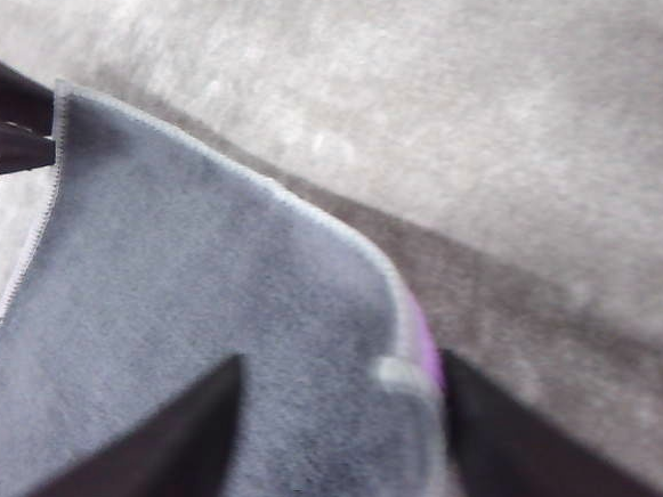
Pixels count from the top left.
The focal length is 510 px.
Give the 3D distance separating pixel column 483, row 113 and pixel column 659, row 400. I need it in centimeters. Answer: 9.2
Need to know how much deeper pixel column 289, row 227 is than pixel column 659, row 400. I need it in centimeters. Answer: 7.2
Any idea how far pixel column 511, row 178 is from pixel column 219, row 246 in centimeters? Answer: 11.5
Depth of pixel column 219, row 246 minus depth of pixel column 244, row 466 in centimeters? Answer: 3.3
What's the camera depth reading for pixel column 511, row 178 in centimeters? Answer: 14.9
